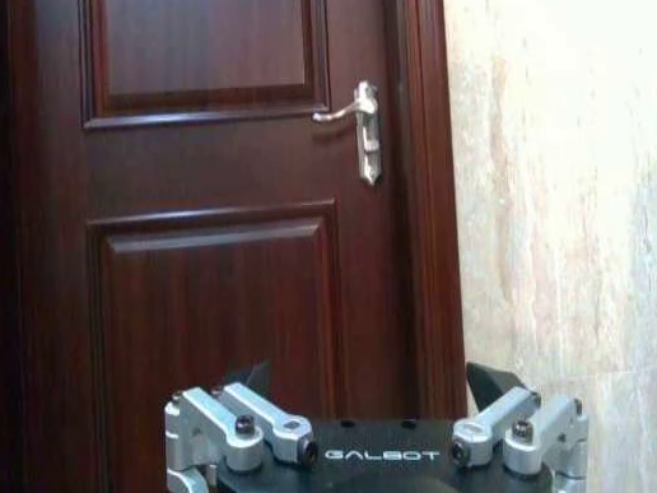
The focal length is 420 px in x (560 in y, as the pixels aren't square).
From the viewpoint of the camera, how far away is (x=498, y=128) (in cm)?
69.6

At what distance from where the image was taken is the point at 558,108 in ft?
2.300

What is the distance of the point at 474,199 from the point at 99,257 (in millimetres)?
668

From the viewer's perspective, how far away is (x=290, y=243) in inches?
30.65

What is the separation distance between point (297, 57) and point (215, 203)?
10.10 inches

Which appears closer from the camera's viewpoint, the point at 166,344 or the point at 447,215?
the point at 447,215

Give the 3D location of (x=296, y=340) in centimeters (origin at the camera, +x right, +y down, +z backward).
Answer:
(-6.0, 13.1, -77.5)

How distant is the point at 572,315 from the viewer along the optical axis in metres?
0.691

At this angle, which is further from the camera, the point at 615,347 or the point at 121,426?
the point at 121,426

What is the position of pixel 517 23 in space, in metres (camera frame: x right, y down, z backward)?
(0.331, -0.292, -0.702)

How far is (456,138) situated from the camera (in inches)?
27.33

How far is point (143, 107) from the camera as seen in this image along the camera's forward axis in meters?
0.774

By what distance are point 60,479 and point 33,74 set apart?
0.545m

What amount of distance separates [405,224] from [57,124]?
0.640 meters

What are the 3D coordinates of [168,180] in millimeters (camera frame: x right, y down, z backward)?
(-293, -91, -773)

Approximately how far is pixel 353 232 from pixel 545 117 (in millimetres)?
372

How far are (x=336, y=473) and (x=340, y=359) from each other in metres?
0.656

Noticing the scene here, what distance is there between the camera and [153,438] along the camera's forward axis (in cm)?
76.4

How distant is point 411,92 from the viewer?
0.688 m

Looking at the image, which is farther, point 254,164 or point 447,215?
point 254,164

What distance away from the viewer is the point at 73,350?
760 millimetres
